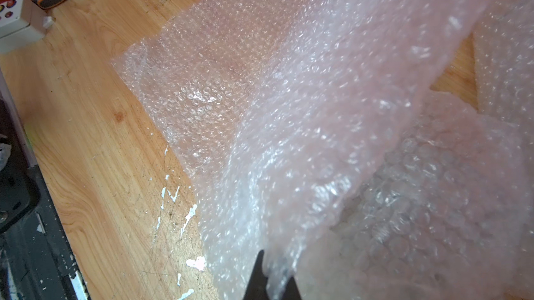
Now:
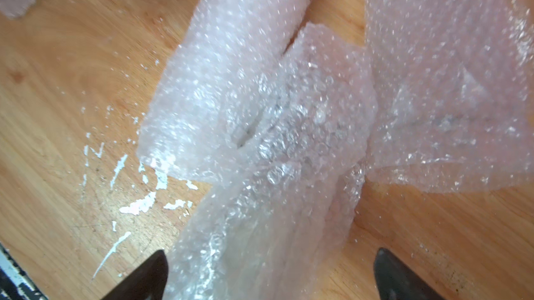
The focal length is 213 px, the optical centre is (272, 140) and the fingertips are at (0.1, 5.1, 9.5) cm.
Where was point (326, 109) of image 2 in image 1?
[464, 209]
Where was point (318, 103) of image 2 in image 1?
[453, 200]
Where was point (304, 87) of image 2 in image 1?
[431, 174]
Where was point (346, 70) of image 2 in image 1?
[491, 155]
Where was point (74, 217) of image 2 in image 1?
[144, 260]
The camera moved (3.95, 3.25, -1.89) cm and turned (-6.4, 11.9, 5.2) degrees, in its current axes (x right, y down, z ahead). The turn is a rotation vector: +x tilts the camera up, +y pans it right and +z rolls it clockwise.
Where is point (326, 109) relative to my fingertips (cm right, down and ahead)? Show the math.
Same point in image 1: (464, 209)
Lens distortion: small
Corrected for the turn = (464, 209) rotated by (6.4, -11.9, -5.2) degrees = (396, 163)
Parallax in x = 396 - 326 = 70 px
Pixels from centre = 396 - 272 = 124 px
Depth = (focal length * move right - pixels from centre * move ahead) / parallax = (213 * 3.95 - 124 * (-1.89)) / 70 = (841.35 - (-234.36)) / 70 = 1075.71 / 70 = 15.4 cm
Right of the camera = (x - centre x) * depth / focal length = (326 - 272) * 15.4 / 213 = 3.9 cm
Down from the camera = (y - centre y) * depth / focal length = (109 - 140) * 15.4 / 213 = -2.2 cm
From the fingertips = (right, down, depth) - fingertips = (3.9, -2.2, 15.4) - (0.1, 5.1, 9.5) = (3.8, -7.3, 5.9) cm
Is that point where the fingertips would close? no
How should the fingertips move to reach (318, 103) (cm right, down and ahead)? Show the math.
Same point in image 1: (453, 200)
Lens distortion: small
Corrected for the turn = (453, 200) rotated by (6.4, -11.9, -5.2) degrees = (388, 157)
Parallax in x = 388 - 318 = 70 px
Pixels from centre = 388 - 272 = 116 px
Depth = (focal length * move right - pixels from centre * move ahead) / parallax = (213 * 3.95 - 116 * (-1.89)) / 70 = (841.35 - (-219.24)) / 70 = 1060.59 / 70 = 15.2 cm
Right of the camera = (x - centre x) * depth / focal length = (318 - 272) * 15.2 / 213 = 3.3 cm
Down from the camera = (y - centre y) * depth / focal length = (103 - 140) * 15.2 / 213 = -2.6 cm
From the fingertips = (right, down, depth) - fingertips = (3.3, -2.6, 15.2) - (0.1, 5.1, 9.5) = (3.2, -7.7, 5.7) cm
Is that point where the fingertips would close? no
